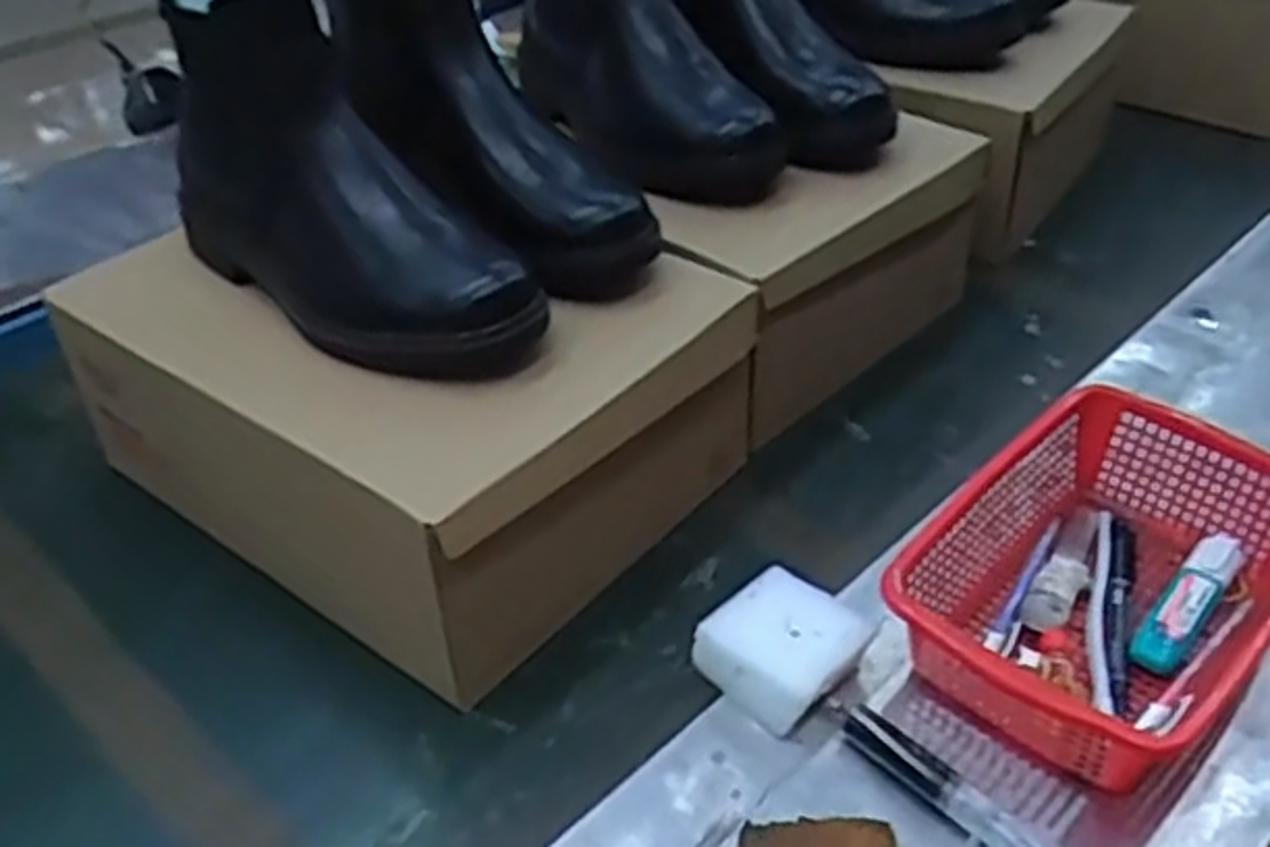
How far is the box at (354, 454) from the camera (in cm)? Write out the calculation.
Endpoints: (45, 301), (756, 332)
Actual size ≈ 42.9 cm
Apparent size = sqrt((756 - 45)^2 + (332 - 301)^2) = 712 px
Focal length ≈ 1200 px
Distance from the camera = focal length * actual size / apparent size = 1200 * 42.9 / 712 = 72.3 cm
